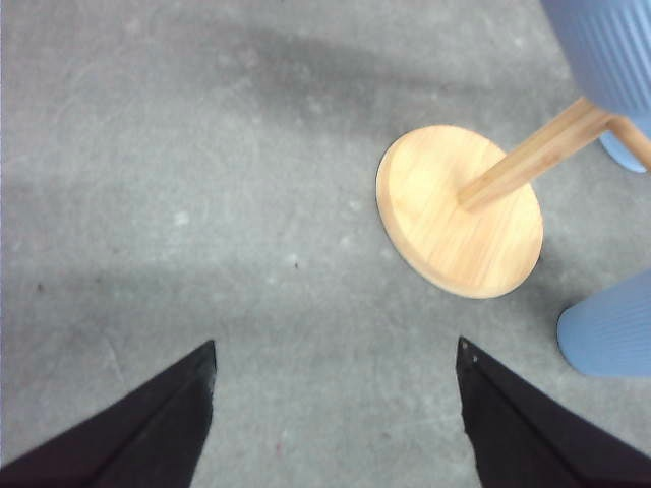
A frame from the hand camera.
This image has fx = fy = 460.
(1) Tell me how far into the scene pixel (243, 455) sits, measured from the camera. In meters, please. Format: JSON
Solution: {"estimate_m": 0.262}
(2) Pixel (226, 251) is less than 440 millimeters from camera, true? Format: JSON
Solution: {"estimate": true}
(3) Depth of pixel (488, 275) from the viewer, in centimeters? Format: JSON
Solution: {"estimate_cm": 35.9}
